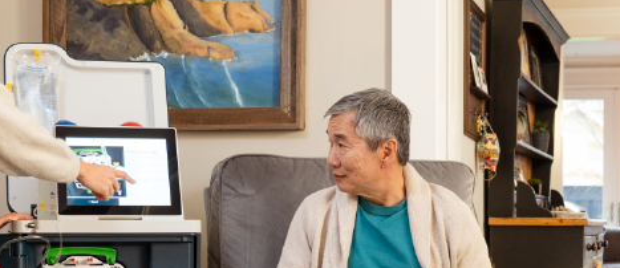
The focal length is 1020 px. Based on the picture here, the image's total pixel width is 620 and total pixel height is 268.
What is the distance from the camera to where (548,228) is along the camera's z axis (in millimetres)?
4267

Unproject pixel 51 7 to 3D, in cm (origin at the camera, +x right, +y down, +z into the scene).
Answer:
(-84, -41, 331)

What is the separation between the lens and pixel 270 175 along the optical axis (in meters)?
2.54

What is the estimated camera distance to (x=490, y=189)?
15.3 ft

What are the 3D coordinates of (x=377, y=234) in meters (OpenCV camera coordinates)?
(0.15, 0.23, 2.35)

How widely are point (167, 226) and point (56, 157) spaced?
50 cm

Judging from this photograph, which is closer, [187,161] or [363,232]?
[363,232]

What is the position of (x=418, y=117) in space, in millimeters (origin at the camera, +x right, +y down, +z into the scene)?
(334, -51, 3152)

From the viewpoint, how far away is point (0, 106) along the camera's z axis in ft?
5.91

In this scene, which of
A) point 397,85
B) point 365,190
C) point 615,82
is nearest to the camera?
point 365,190

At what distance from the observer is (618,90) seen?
10.2 meters

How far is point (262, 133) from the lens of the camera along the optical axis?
3.24 meters

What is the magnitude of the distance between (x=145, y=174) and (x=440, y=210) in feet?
2.34

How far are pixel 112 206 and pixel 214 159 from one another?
82cm

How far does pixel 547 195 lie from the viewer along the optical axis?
5838 mm

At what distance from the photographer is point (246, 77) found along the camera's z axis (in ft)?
10.6

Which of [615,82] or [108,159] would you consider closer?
[108,159]

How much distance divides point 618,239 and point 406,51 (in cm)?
667

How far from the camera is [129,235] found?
91.1 inches

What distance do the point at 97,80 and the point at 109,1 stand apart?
2.19ft

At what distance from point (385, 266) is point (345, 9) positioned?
1.11 meters

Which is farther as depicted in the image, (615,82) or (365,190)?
(615,82)

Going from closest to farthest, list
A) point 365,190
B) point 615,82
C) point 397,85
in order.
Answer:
point 365,190 → point 397,85 → point 615,82
